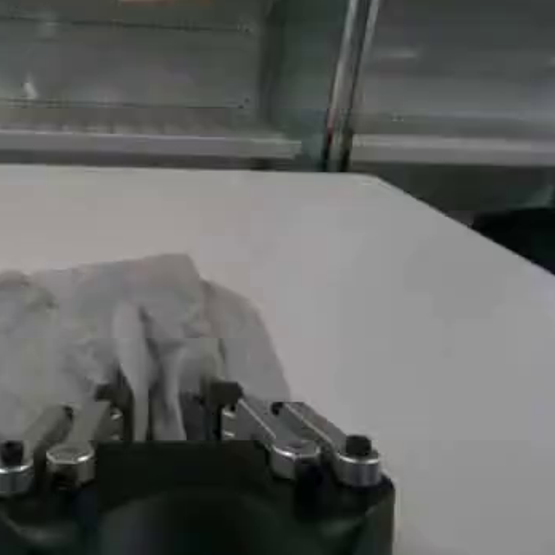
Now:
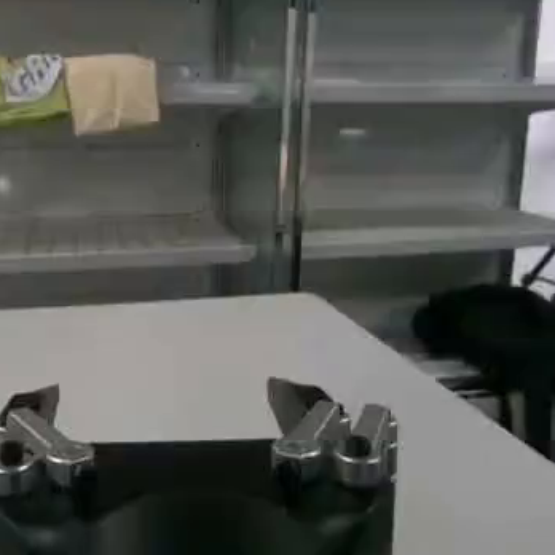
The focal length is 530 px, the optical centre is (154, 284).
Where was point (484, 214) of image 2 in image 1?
[550, 131]
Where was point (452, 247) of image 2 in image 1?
[512, 162]
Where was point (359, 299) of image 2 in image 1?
hidden
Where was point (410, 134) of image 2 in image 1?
[483, 36]
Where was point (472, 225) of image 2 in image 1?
[537, 141]
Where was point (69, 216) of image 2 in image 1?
[104, 101]
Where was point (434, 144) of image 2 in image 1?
[508, 49]
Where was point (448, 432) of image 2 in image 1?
[532, 300]
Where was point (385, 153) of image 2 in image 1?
[451, 56]
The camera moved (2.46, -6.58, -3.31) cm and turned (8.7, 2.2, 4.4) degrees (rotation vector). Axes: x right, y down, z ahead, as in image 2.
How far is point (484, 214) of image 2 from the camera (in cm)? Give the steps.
Match in image 1: (550, 131)
Lens distortion: too large to triangulate
Depth by eye ≈ 160.4 cm
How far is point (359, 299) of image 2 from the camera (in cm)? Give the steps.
Match in image 1: hidden, so can't triangulate
Depth by eye ≈ 170.5 cm
